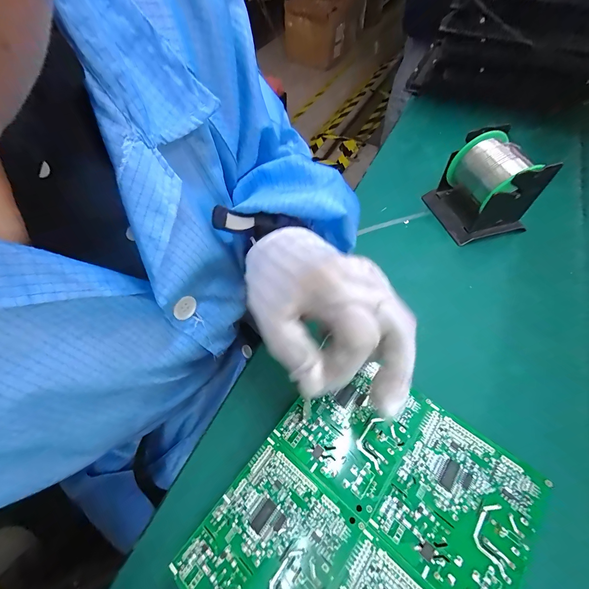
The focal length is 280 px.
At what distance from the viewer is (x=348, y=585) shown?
0.538 ft

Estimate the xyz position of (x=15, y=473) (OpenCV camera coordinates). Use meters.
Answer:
(-0.169, 0.109, 0.168)

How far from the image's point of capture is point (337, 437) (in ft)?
0.68

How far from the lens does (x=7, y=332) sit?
14.9 centimetres

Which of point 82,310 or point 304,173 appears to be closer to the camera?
point 82,310

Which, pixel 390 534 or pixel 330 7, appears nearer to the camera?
pixel 390 534

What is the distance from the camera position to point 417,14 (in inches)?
36.71

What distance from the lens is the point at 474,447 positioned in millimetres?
199

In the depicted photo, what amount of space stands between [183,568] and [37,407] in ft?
0.43

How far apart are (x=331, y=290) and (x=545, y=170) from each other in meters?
0.26

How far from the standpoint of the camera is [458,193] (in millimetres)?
328

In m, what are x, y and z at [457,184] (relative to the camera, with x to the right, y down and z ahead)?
(0.191, -0.128, 0.323)

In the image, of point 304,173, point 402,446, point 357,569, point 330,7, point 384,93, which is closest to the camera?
point 357,569

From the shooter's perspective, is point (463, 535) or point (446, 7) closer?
point (463, 535)

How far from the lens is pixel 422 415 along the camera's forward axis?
212 millimetres

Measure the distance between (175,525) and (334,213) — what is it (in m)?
0.27

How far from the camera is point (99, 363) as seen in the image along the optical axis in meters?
0.18

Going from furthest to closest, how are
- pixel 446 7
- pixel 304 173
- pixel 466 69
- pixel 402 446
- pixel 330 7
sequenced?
pixel 330 7
pixel 446 7
pixel 466 69
pixel 304 173
pixel 402 446

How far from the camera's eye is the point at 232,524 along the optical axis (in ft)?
0.59

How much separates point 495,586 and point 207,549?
173 millimetres

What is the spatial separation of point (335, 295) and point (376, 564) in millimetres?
166

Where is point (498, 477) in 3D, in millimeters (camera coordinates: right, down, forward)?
(139, 125, 189)

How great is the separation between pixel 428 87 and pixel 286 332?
594 millimetres
